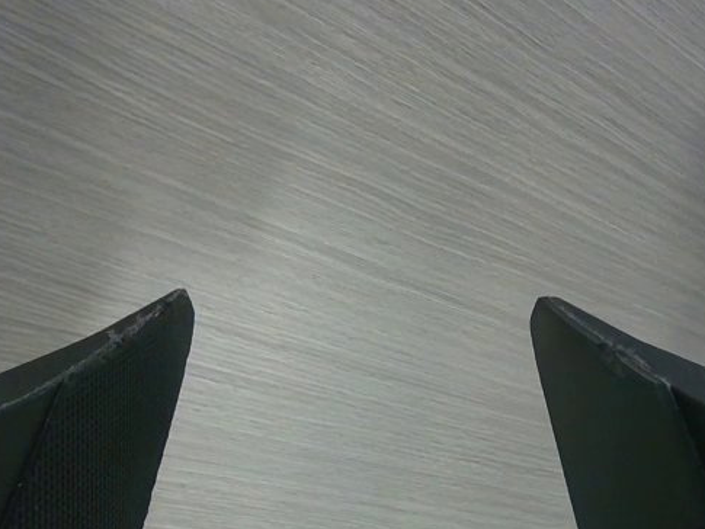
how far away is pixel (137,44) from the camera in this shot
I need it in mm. 307 mm.
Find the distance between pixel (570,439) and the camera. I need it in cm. 12.2 cm.
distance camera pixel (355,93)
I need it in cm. 35.4 cm.
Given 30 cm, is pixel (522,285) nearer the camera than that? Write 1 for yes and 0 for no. 0
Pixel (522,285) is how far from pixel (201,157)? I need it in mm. 246 mm.
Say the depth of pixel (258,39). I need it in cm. 32.9 cm.
